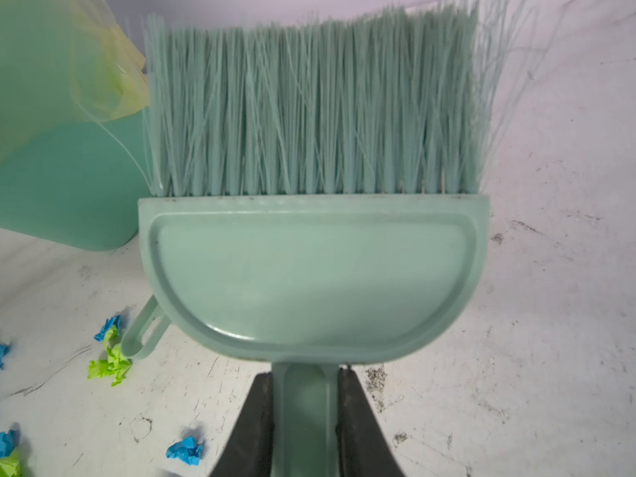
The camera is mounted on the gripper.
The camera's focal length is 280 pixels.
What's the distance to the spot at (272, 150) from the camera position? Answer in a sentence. That's 9.8cm.
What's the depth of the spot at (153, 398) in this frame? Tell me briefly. 25.6cm from the camera.
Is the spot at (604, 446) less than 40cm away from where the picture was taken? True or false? True.
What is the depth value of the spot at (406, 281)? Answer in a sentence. That's 9.4cm.
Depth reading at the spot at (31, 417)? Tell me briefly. 28.4cm.
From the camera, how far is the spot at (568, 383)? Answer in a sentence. I'd estimate 19.1cm.
